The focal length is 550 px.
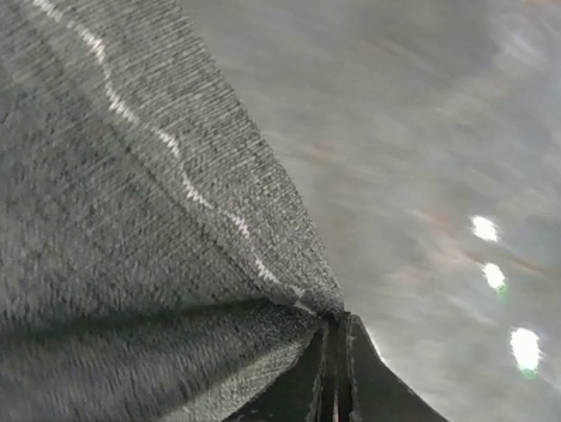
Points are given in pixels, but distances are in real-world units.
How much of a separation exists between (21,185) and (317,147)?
64 mm

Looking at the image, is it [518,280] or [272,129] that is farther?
[518,280]

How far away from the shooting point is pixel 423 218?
0.506 feet

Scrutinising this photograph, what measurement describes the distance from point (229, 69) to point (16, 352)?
0.073m

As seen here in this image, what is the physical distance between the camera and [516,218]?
169mm

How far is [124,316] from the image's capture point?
12.2cm

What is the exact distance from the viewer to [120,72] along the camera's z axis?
0.365 feet

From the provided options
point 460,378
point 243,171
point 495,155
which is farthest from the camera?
point 460,378

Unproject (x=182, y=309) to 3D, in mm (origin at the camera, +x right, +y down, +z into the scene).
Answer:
(-22, 22, 126)

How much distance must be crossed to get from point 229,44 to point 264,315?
62 mm

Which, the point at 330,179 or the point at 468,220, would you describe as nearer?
the point at 330,179

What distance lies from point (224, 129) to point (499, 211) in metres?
0.091

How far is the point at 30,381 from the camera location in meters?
0.118

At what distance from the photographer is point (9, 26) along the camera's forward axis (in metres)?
0.102

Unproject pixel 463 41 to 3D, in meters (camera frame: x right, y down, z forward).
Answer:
(0.048, -0.044, 0.143)

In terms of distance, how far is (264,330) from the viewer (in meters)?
0.137

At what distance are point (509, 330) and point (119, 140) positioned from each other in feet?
0.466

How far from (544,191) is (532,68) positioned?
4.0cm

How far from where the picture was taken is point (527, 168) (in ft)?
0.540

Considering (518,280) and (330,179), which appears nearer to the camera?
(330,179)

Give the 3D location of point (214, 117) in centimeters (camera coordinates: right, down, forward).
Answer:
(-1.4, -1.9, 12.2)

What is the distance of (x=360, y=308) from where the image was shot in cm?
15.4

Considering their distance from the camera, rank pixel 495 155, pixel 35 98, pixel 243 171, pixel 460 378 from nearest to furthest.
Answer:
pixel 35 98, pixel 243 171, pixel 495 155, pixel 460 378
